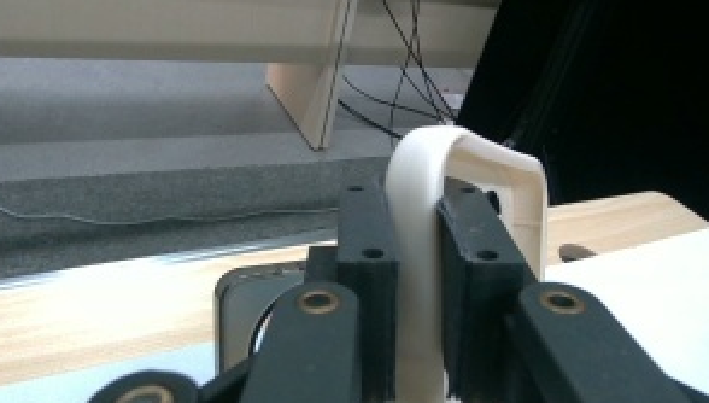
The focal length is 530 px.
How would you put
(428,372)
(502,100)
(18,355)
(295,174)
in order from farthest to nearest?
1. (295,174)
2. (502,100)
3. (18,355)
4. (428,372)

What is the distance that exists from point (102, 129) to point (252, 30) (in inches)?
24.77

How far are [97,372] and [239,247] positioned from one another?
1124mm

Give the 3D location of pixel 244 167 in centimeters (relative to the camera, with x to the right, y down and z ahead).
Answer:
(-35.7, -11.1, 171.4)

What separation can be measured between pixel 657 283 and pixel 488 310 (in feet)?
1.613

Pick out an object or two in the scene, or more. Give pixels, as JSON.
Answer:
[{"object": "case", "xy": [471, 174]}]

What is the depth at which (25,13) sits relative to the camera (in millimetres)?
1294

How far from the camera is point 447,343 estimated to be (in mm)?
90

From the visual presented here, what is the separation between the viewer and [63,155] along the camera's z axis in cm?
158.9

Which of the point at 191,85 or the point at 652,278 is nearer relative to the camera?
the point at 652,278

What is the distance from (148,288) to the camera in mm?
396

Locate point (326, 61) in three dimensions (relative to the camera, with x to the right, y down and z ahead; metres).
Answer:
(-0.090, -0.458, 1.701)

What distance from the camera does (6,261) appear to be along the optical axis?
1243 millimetres

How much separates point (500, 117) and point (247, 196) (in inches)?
31.85

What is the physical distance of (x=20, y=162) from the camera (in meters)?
1.523

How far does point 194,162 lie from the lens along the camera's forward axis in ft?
5.528

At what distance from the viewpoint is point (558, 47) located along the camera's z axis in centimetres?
140.0

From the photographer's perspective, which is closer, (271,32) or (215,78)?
(271,32)
